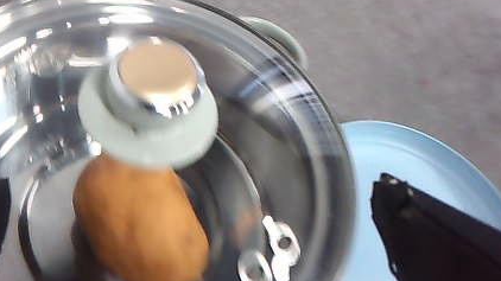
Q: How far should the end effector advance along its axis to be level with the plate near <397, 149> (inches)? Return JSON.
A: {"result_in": 13.2}
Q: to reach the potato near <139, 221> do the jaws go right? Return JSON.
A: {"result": false}
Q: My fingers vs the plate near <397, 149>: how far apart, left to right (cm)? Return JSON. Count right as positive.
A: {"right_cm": 18.9}
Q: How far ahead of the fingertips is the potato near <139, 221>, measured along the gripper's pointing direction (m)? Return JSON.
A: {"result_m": 0.144}
